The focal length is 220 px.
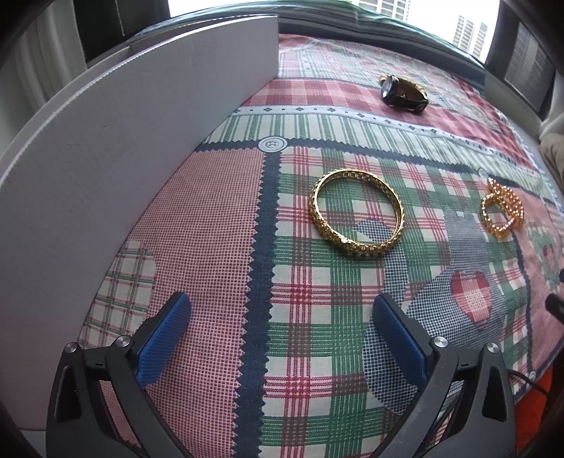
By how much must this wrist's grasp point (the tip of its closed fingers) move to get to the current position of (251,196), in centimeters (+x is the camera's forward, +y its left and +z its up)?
(1.0, 1.9, 5.9)

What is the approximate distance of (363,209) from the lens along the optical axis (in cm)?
13.7

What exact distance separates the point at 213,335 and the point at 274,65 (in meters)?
0.31

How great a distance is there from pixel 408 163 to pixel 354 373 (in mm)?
171

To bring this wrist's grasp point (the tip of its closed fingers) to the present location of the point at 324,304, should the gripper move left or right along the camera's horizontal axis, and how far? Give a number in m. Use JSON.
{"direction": "right", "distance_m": 0.023}

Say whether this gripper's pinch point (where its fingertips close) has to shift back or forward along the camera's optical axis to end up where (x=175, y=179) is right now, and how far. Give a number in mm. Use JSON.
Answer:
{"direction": "forward", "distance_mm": 21}

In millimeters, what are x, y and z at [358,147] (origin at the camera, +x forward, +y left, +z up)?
(169, -68, 75)

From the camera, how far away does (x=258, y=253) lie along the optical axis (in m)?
0.12

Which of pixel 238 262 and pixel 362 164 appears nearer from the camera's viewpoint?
pixel 238 262

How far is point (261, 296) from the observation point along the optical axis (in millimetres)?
108

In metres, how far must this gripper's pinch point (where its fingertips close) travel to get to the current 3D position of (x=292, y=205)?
0.05

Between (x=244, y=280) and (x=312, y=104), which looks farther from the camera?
(x=312, y=104)

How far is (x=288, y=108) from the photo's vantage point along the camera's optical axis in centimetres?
20.0

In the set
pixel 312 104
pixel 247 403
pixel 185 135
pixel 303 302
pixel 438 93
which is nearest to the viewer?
pixel 247 403

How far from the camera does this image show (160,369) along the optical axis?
66 millimetres

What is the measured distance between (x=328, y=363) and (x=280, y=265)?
5.8 cm

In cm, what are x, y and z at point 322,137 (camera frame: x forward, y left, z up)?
(17.3, -3.7, 8.3)

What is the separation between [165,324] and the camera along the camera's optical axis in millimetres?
78

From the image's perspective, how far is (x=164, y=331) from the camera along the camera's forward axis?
2.95 inches

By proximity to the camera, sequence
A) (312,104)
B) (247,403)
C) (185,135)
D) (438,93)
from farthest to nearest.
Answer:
1. (438,93)
2. (312,104)
3. (185,135)
4. (247,403)

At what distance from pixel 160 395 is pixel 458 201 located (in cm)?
25.7

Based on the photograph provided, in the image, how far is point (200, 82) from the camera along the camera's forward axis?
0.440 ft

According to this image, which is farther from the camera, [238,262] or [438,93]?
[438,93]

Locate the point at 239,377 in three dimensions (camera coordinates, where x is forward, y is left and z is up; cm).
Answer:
(8.6, 1.9, -6.8)

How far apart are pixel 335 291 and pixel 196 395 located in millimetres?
92

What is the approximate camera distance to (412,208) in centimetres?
14.0

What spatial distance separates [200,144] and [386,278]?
0.18 metres
